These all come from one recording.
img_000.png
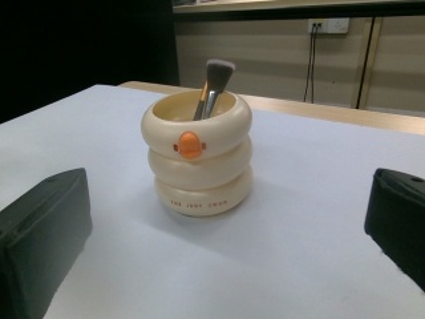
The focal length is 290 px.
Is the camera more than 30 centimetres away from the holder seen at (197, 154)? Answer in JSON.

{"estimate": false}

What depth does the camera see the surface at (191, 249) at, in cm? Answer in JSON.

{"estimate_cm": 24.7}

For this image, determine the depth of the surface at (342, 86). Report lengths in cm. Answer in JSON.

{"estimate_cm": 145.2}

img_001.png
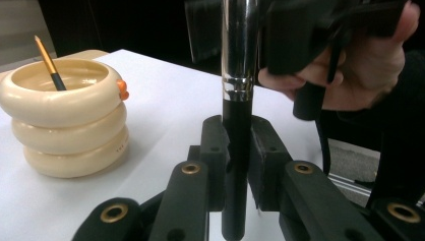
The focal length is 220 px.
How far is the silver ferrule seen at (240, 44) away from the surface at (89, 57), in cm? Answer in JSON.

{"estimate_cm": 58.3}

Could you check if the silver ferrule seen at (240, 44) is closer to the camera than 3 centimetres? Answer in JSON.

{"estimate": false}

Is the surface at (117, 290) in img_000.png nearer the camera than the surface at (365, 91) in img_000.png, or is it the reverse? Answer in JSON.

{"estimate": "surface at (117, 290) in img_000.png"}

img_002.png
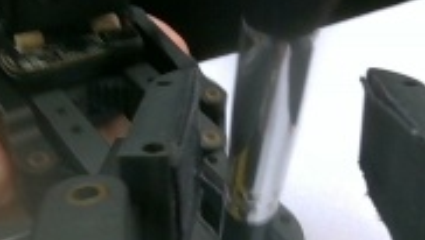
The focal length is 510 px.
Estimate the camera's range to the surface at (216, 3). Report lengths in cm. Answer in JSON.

{"estimate_cm": 127.4}

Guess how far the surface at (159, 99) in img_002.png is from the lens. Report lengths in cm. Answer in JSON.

{"estimate_cm": 8.9}

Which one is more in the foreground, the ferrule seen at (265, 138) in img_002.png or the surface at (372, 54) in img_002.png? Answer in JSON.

{"estimate": "ferrule seen at (265, 138) in img_002.png"}

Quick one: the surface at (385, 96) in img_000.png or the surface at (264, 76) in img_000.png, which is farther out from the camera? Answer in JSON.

{"estimate": "surface at (264, 76) in img_000.png"}

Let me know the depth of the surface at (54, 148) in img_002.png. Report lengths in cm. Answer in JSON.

{"estimate_cm": 14.6}

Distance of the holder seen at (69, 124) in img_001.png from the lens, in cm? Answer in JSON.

{"estimate_cm": 19.4}

